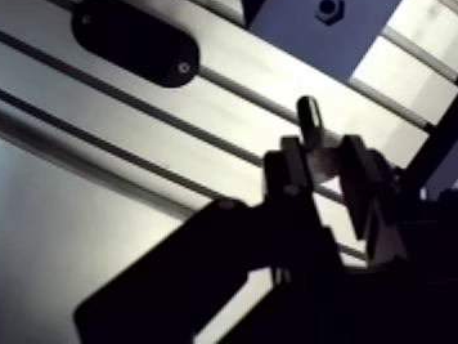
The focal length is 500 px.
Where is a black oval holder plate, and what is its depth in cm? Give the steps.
Pixel: (128, 36)
Opposite edges: (73, 10), (197, 71)
Apparent size = √((197 − 73)² + (71 − 10)²) = 138 px
True size ≈ 10.4 cm
Distance from the camera = focal length × true size ÷ apparent size = 500 × 10.4 ÷ 138 = 37.7 cm
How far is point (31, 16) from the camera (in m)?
0.36
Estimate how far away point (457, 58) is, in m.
0.38
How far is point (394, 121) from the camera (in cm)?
40.9
